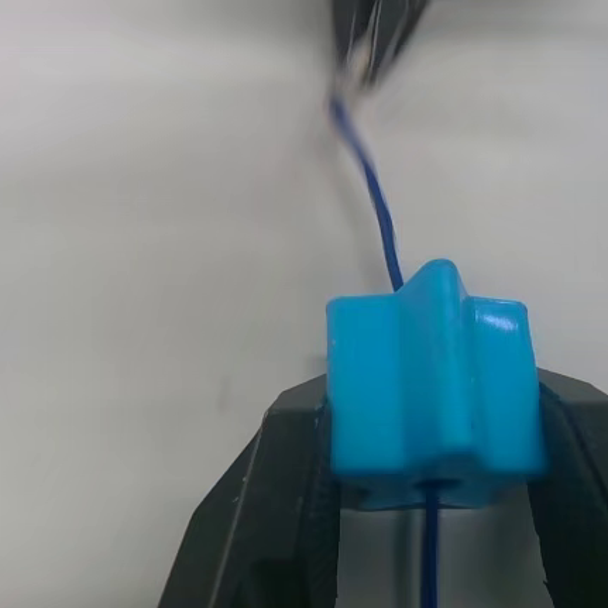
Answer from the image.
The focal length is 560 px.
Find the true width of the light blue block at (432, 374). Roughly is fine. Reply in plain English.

31 mm

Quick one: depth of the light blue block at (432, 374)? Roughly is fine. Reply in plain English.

Around 77 mm.

